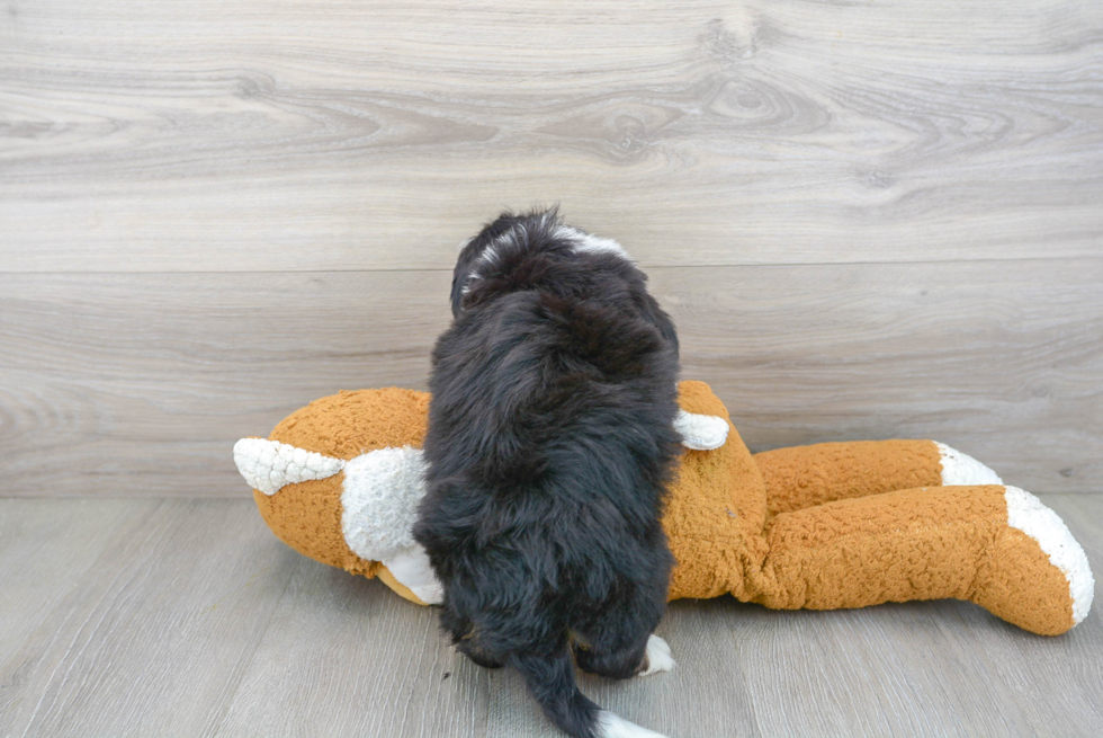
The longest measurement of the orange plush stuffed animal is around 730mm.
